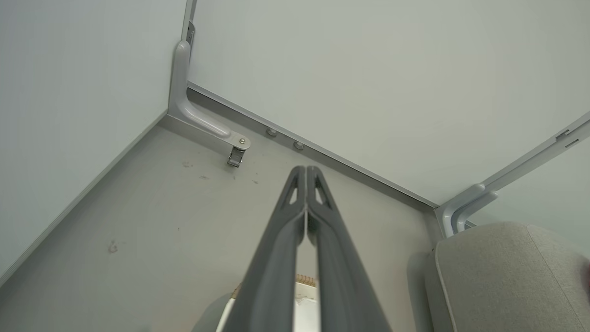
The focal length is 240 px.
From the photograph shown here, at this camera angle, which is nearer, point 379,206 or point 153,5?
point 153,5

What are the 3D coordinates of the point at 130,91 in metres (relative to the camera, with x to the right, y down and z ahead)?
(-0.263, -0.120, 0.379)

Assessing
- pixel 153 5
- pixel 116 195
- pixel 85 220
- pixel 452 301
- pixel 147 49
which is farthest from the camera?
pixel 452 301

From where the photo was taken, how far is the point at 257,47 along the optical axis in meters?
0.559

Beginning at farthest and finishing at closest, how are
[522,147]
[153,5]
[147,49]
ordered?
[522,147], [147,49], [153,5]

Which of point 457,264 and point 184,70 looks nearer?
point 184,70

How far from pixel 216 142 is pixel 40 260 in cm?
41.7

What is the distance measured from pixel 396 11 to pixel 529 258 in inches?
22.04

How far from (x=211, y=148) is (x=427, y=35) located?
0.578 m

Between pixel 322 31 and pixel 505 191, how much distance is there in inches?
30.64

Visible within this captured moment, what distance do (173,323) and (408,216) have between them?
30.58 inches

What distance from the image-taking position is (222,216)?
0.551 m

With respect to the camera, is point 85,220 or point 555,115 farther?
point 555,115

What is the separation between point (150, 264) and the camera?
1.425 feet

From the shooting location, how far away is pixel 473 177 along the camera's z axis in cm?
73.7

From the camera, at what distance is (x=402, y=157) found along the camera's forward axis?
724 mm

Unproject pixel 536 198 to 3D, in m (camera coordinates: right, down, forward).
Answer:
(0.808, 0.109, 0.756)

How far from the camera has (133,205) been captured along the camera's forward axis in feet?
1.574

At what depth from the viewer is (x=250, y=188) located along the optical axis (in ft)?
2.067

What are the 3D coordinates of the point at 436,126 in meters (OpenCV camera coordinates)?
(0.383, -0.106, 0.634)

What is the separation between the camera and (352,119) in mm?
659

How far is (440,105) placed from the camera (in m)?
0.591

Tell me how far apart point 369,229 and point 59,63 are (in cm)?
74.8
